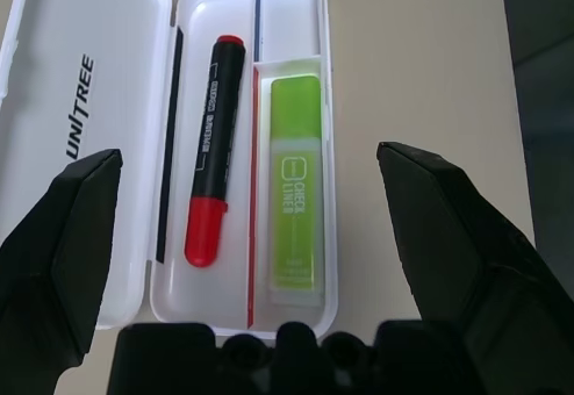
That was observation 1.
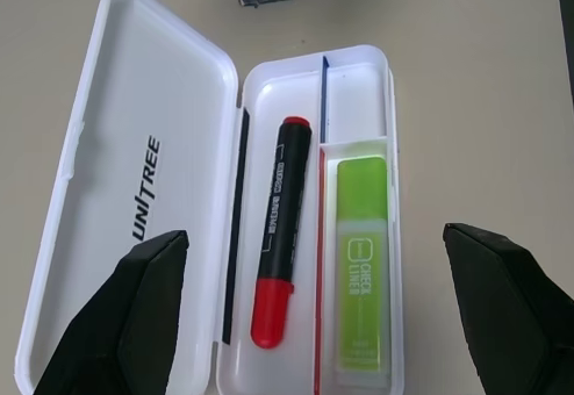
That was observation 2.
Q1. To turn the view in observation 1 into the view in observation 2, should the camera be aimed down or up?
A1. up

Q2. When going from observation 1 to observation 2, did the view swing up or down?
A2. up

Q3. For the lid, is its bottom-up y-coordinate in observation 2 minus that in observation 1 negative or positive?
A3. negative

